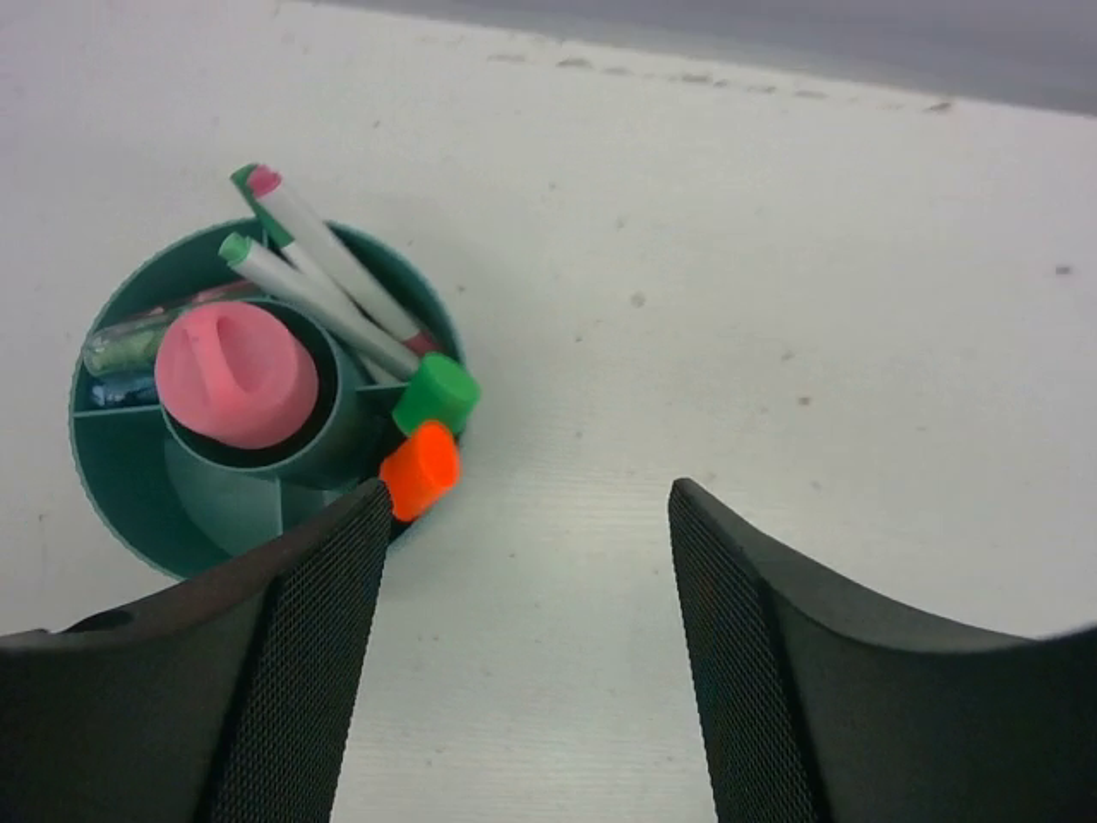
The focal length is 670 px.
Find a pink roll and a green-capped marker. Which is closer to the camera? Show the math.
Pink roll: at (235, 372), depth ~ 19.1 cm
Green-capped marker: at (436, 393), depth ~ 24.1 cm
Compare the depths: 19.1 < 24.1
Closer: pink roll
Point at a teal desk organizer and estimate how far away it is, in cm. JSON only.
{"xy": [117, 510], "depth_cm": 25.1}
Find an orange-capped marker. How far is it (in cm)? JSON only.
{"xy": [420, 468], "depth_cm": 23.2}
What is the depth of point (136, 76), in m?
0.373
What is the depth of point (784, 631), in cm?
8.4
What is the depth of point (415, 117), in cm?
38.4
